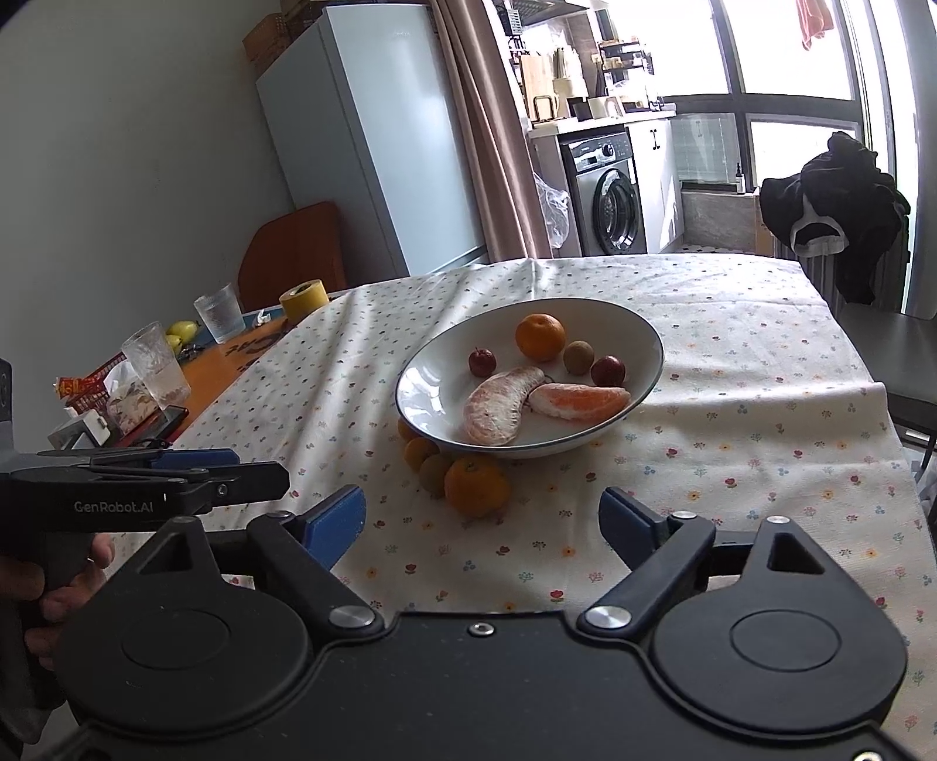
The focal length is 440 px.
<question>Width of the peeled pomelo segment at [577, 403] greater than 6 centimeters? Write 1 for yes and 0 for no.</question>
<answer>0</answer>
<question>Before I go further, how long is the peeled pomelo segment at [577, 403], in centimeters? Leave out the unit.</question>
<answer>7.2</answer>
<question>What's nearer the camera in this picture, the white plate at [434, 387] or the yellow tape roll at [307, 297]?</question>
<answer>white plate</answer>
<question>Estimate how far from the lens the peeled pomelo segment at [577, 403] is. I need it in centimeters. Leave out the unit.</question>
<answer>29.2</answer>
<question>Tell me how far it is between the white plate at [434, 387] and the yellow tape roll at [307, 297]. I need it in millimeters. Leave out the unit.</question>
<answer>417</answer>
